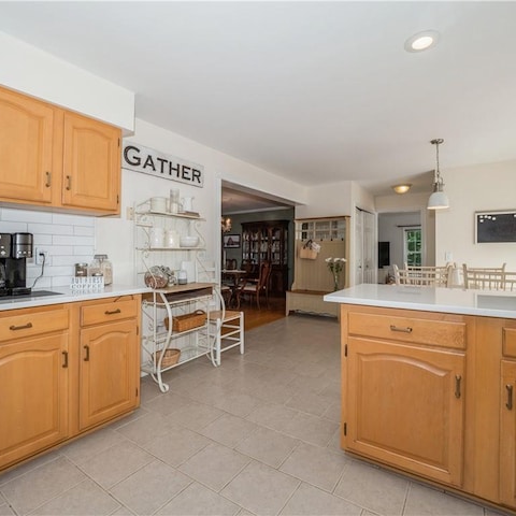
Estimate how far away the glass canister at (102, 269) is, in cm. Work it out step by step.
Edges: (105, 254), (105, 285)
Physical size ≈ 25.6 cm
Size in pixels = 285 − 254 = 31 px
Focal length ≈ 300 px
Depth = focal length × physical size / size in pixels = 300 × 25.6 / 31 = 247.7 cm
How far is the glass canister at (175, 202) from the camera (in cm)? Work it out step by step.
Edges: (174, 188), (175, 213)
Physical size ≈ 25.3 cm
Size in pixels = √((175 − 174)² + (213 − 188)²) = 25 px
Depth = focal length × physical size / size in pixels = 300 × 25.3 / 25 = 303.6 cm
